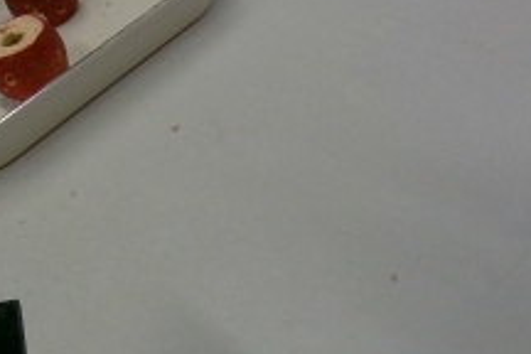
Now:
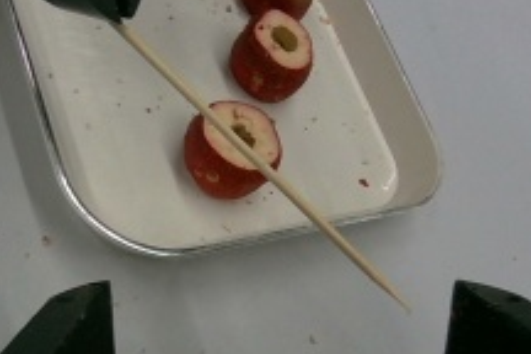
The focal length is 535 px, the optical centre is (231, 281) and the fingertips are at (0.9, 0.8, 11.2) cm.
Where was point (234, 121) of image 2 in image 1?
[3, 35]
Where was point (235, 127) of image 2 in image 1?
[6, 38]
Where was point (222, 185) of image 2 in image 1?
[24, 83]
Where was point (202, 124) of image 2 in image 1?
out of view
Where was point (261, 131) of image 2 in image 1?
[25, 24]
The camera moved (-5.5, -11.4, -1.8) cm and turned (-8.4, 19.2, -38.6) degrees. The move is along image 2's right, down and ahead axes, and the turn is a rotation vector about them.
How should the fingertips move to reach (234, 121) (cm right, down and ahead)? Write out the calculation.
Same point in image 1: (3, 35)
Lens distortion: small
Corrected for the turn = (3, 35) rotated by (8.4, -19.2, 38.6) degrees = (40, -302)
Disparity in y = -302 - 121 = -423 px
Pixels from centre = -302 - 281 = -583 px
Depth = (focal length × move down - pixels from centre × move ahead) / disparity = (535 × (-11.4) - (-583) × (-1.8)) / (-423) = (-6099 - 1049.4) / (-423) = -7148.4 / (-423) = 16.9 cm
Right of the camera = (x - centre x) × depth / focal length = (234 - 231) × 16.9 / 535 = 0.1 cm
Down from the camera = (y - centre y) × depth / focal length = (121 - 281) × 16.9 / 535 = -5.1 cm
From the fingertips = (right, down, depth) - fingertips = (0.1, -5.1, 16.9) - (0.9, 0.8, 11.2) = (-0.8, -5.9, 5.7) cm
Would the fingertips close on that exact spot? no
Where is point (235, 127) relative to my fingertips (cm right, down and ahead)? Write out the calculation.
Same point in image 1: (6, 38)
Lens distortion: small
Corrected for the turn = (6, 38) rotated by (8.4, -19.2, 38.6) degrees = (41, -296)
Disparity in y = -296 - 127 = -423 px
Pixels from centre = -296 - 281 = -577 px
Depth = (focal length × move down - pixels from centre × move ahead) / disparity = (535 × (-11.4) - (-577) × (-1.8)) / (-423) = (-6099 - 1038.6) / (-423) = -7137.6 / (-423) = 16.9 cm
Right of the camera = (x - centre x) × depth / focal length = (235 - 231) × 16.9 / 535 = 0.1 cm
Down from the camera = (y - centre y) × depth / focal length = (127 - 281) × 16.9 / 535 = -4.9 cm
From the fingertips = (right, down, depth) - fingertips = (0.1, -4.9, 16.9) - (0.9, 0.8, 11.2) = (-0.8, -5.7, 5.7) cm
Would the fingertips close on that exact spot? no
